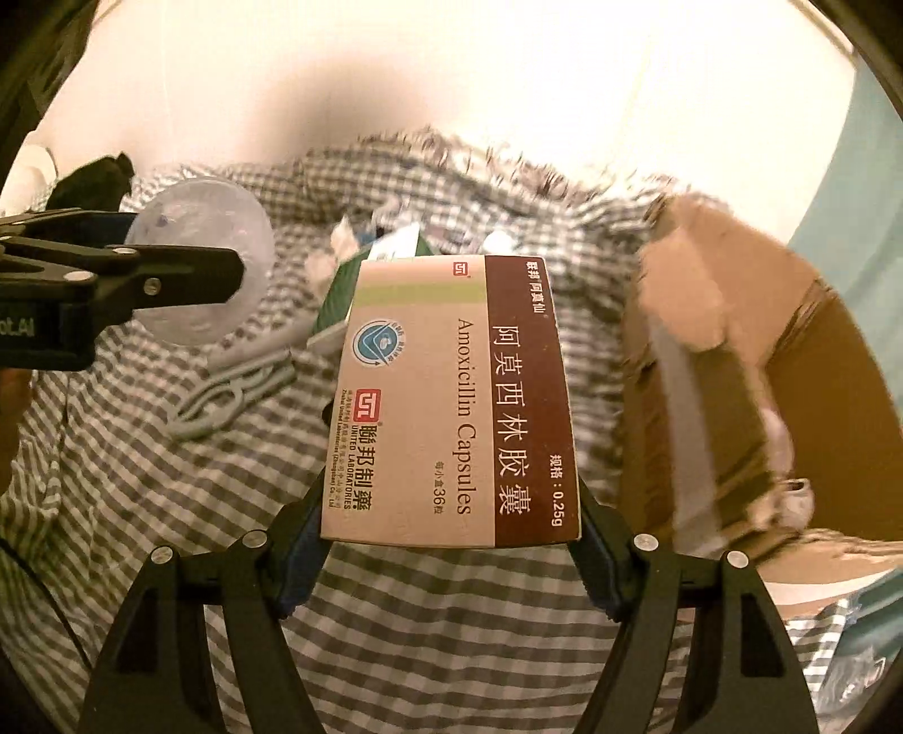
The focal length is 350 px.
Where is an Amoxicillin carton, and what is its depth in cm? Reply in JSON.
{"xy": [452, 396], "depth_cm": 8.9}
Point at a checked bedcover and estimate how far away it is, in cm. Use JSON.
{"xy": [395, 621], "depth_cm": 14.3}
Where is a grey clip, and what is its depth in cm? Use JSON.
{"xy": [237, 390], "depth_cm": 21.4}
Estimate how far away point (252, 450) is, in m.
0.187
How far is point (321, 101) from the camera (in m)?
0.318
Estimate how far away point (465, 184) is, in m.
0.334
